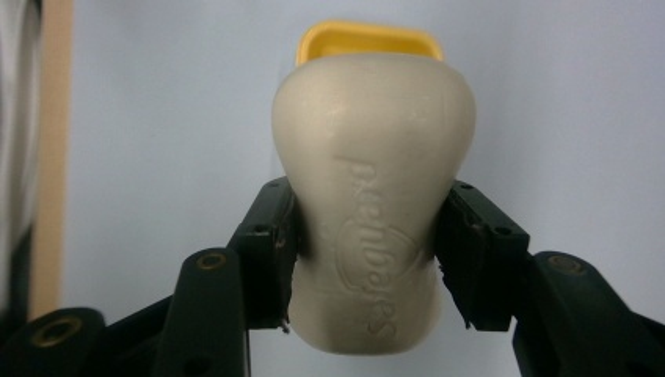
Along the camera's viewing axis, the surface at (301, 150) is 0.069 m out.
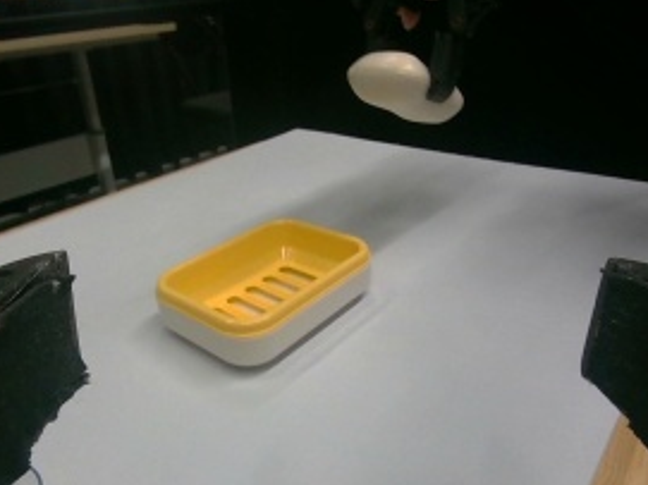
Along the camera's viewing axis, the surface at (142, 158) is 2.330 m out.
